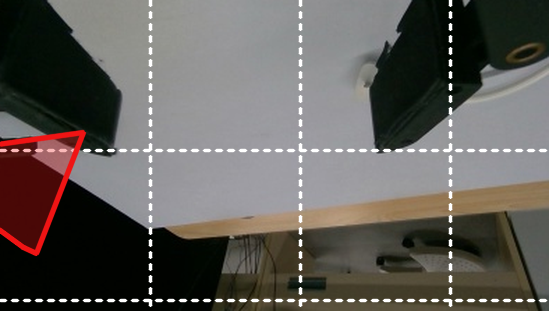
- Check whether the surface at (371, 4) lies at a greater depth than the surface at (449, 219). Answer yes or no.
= No.
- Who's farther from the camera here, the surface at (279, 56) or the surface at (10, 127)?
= surface at (10, 127)
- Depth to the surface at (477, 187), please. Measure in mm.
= 369
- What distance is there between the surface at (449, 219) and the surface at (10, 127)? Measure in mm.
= 1654
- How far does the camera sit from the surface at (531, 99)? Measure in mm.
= 267
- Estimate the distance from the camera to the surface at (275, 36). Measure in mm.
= 267
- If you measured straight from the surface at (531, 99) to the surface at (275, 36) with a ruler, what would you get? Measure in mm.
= 236
